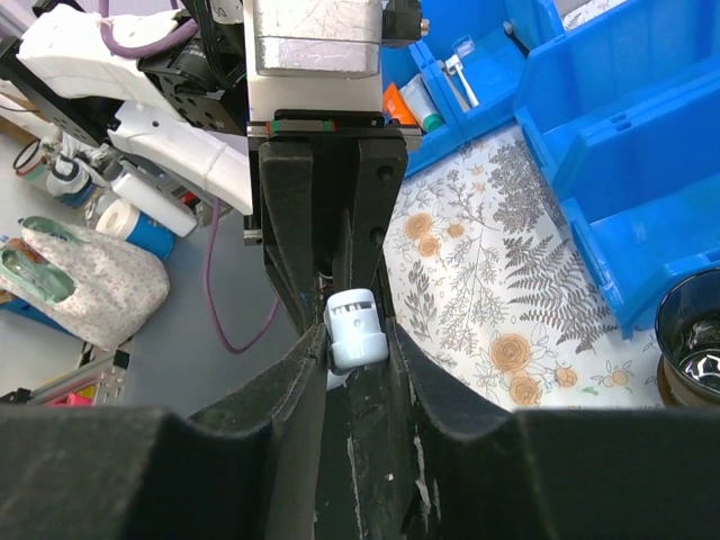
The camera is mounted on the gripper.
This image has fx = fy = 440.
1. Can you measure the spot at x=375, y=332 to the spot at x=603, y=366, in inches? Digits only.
13.7
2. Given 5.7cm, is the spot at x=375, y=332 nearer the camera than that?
No
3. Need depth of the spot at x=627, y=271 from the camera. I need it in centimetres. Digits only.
42.1
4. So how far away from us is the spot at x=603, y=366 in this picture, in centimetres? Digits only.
39.5
